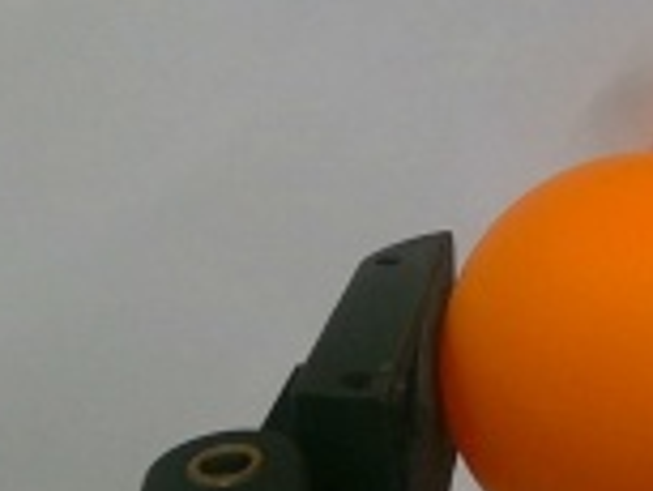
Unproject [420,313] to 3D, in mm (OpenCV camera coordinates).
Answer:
(9, 7, 89)

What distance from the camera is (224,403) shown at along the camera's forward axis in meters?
0.197

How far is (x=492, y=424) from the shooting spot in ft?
0.278

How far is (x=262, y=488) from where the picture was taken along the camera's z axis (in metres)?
0.070

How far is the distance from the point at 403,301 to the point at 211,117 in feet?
0.483

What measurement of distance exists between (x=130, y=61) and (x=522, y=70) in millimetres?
96

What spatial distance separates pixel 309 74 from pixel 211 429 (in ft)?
0.301

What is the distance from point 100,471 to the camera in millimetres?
190

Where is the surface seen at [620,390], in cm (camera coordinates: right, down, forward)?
(2.5, 1.2, 7.6)

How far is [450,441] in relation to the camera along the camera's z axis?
9.4 centimetres

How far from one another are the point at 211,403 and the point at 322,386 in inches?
4.89

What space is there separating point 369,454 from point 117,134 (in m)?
0.164

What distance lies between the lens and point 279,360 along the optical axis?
0.202 m

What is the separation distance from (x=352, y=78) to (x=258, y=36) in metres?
0.025

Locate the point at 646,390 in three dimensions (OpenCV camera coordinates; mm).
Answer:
(27, 12, 75)

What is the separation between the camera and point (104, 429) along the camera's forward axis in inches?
7.65

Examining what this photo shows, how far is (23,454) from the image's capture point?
0.629 ft

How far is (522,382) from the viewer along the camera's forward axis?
0.082 m
